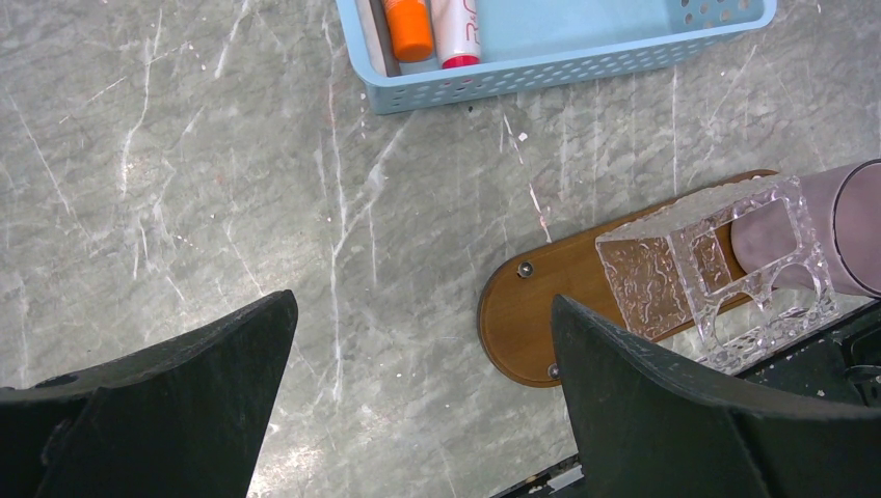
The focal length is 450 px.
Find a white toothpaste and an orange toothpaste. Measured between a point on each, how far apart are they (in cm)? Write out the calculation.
White toothpaste: pixel (457, 33), depth ≈ 31.4 cm
Orange toothpaste: pixel (408, 46), depth ≈ 31.6 cm
Gap across the image ≈ 3.5 cm
Depth gap = 31.6 - 31.4 = 0.2 cm
Distance = √(gap across the image² + depth gap²) = √(3.5² + 0.2²) = 3.5 cm
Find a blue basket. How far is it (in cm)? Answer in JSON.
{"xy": [640, 46], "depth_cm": 29.1}
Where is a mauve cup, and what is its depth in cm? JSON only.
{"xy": [843, 191], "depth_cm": 27.9}
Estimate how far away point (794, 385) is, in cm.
40.3
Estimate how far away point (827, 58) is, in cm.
42.1
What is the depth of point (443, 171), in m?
0.34
